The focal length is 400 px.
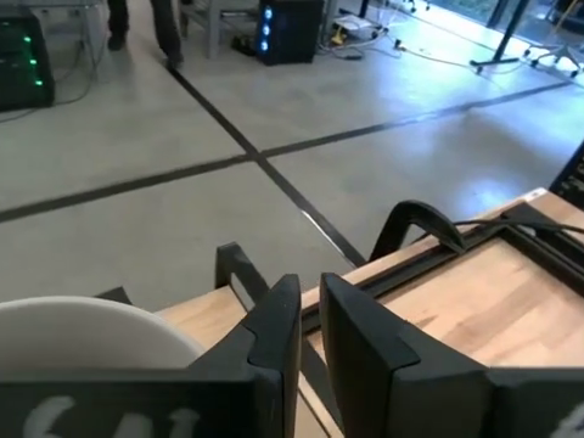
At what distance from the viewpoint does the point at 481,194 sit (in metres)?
2.27

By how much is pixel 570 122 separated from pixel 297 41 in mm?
2330

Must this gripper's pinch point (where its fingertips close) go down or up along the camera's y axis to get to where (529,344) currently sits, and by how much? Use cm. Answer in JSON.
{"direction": "down", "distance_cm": 11.3}

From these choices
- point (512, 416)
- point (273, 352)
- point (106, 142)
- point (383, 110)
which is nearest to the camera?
point (512, 416)

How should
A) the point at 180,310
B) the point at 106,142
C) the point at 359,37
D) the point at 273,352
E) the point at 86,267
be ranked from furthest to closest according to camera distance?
1. the point at 359,37
2. the point at 106,142
3. the point at 86,267
4. the point at 180,310
5. the point at 273,352

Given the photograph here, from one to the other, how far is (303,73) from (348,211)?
1.80 metres

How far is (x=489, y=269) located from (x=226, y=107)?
2399mm

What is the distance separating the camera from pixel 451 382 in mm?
44

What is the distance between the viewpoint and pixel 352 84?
3271 mm

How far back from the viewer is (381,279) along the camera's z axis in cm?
44.6

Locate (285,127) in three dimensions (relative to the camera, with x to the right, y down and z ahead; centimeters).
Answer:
(-4.7, -59.4, 256.1)

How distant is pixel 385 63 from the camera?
12.343 feet

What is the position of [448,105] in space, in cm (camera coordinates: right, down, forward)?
(124.3, -90.8, 321.8)

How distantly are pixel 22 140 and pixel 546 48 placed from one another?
473.1 cm

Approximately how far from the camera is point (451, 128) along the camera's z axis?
2.89 m

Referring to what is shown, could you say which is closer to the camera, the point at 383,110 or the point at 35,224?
the point at 35,224

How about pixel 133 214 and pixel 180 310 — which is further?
pixel 133 214

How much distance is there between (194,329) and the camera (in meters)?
0.20

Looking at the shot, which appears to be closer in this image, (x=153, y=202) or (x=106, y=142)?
(x=153, y=202)

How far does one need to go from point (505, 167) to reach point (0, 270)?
2.74 metres

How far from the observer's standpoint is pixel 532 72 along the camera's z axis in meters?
4.21

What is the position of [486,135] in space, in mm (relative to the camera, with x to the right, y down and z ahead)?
(1377, -593, 2880)

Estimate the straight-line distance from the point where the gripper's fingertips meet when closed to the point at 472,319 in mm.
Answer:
395

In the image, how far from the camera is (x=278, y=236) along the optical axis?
1.75 m

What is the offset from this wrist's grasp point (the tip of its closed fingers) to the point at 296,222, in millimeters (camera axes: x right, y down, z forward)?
(13, -6, 1739)

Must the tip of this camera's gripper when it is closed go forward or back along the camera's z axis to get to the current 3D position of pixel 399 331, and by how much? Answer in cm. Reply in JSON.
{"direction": "back", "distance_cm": 3.8}

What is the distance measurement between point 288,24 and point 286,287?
356.5 centimetres
